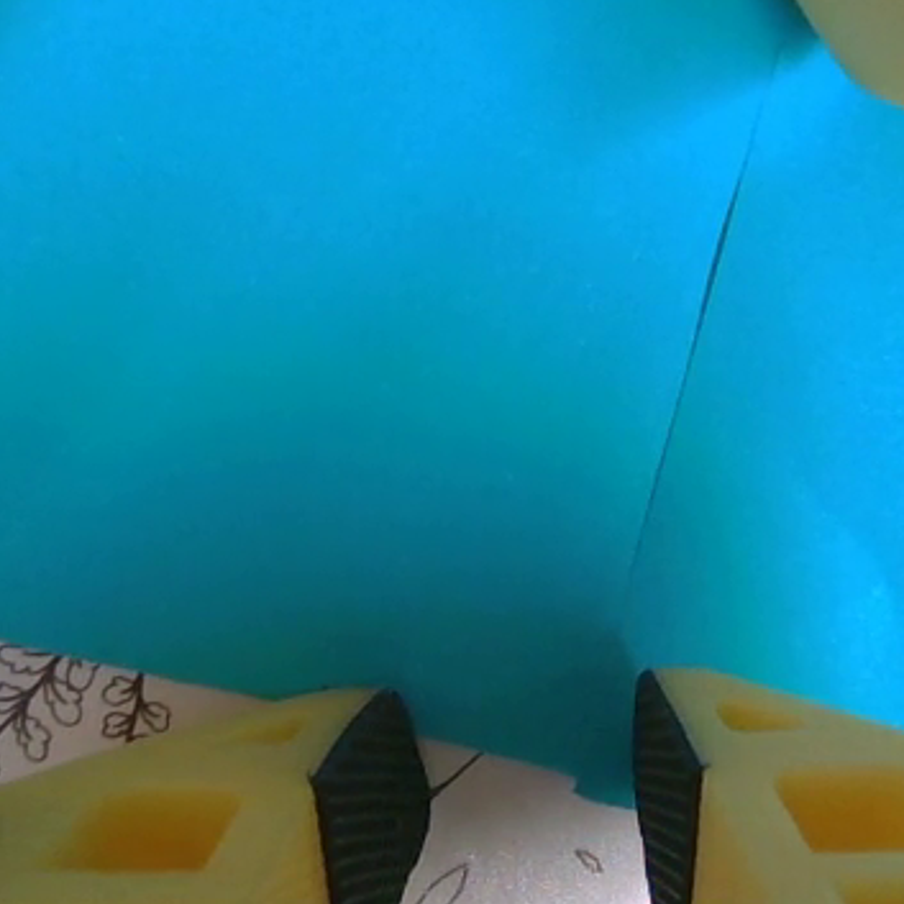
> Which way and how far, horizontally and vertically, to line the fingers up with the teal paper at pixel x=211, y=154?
Left 0.025 m, then up 0.050 m
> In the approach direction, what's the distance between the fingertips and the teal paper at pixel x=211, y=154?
0.012 m
